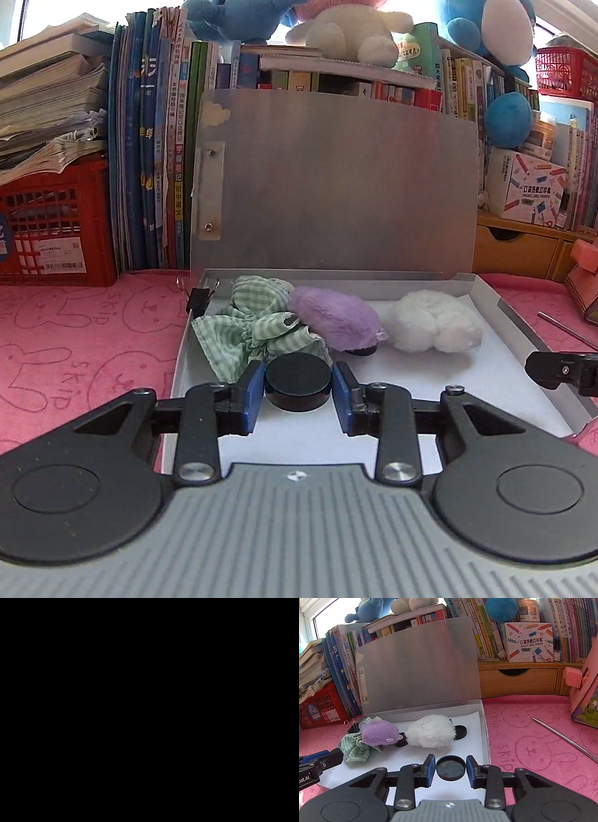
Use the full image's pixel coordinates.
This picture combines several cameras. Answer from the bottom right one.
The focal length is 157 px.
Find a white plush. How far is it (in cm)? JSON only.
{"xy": [431, 732], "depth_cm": 24.2}
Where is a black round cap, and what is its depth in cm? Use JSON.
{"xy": [450, 768], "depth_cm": 14.7}
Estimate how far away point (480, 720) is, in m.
0.294
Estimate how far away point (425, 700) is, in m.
0.353
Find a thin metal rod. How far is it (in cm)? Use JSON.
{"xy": [576, 746], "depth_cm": 20.0}
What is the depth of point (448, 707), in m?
0.329
